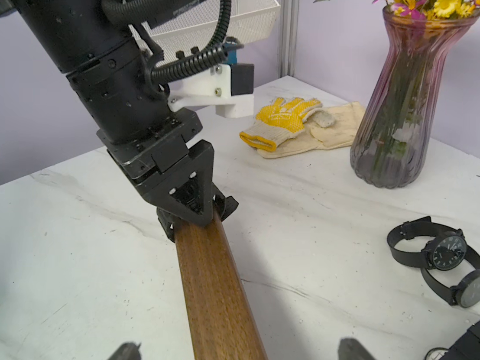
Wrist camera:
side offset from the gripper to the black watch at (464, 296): right by 8.9 inches
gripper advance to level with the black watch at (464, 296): 6.1 inches
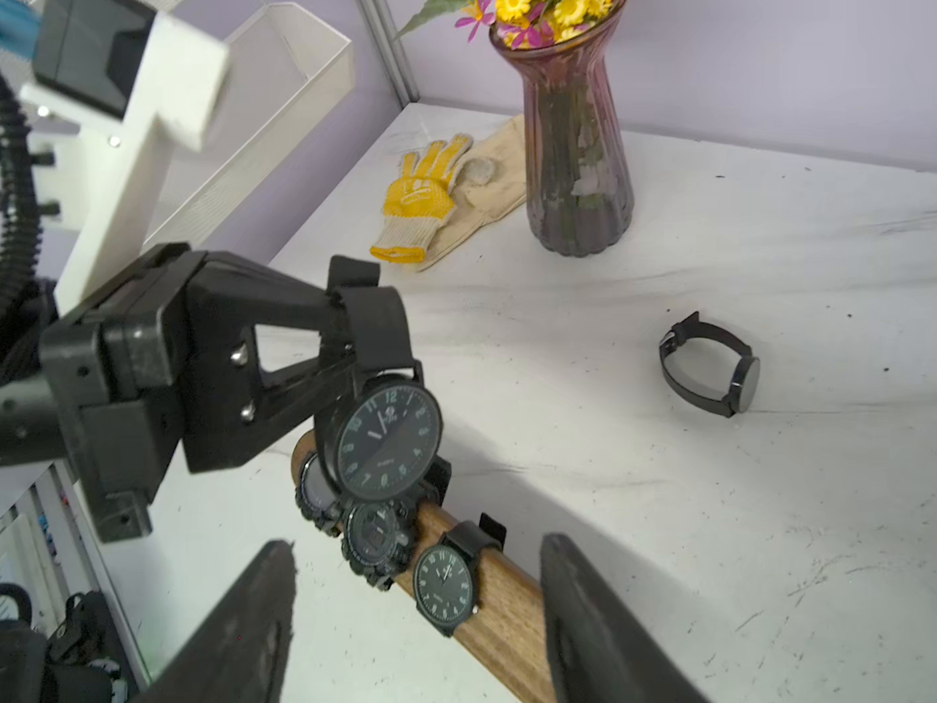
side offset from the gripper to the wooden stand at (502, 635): right by 1.9 inches
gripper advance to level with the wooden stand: 3.3 inches
